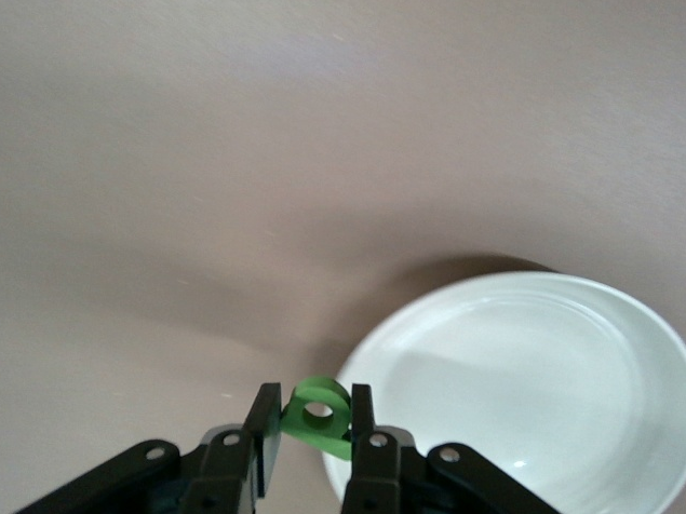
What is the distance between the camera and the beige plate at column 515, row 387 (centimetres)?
23.2 cm.

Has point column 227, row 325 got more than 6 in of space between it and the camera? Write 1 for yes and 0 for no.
1

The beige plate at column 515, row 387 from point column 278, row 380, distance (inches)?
5.3 in.

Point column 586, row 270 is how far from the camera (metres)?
0.215 m.

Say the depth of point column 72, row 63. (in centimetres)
19.8 cm.

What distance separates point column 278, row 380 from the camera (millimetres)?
244 mm.

